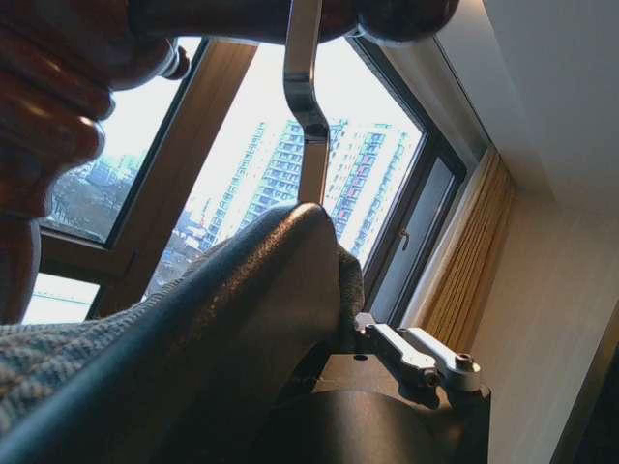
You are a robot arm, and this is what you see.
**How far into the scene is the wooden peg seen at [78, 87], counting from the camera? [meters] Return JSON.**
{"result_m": 0.151}

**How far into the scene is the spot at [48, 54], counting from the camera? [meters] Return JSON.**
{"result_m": 0.142}

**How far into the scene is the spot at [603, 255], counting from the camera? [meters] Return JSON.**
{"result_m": 2.029}

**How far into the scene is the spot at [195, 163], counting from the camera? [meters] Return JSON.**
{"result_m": 1.345}

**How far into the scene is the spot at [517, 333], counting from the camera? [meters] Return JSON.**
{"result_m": 2.169}

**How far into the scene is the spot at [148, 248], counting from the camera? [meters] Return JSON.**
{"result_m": 1.317}

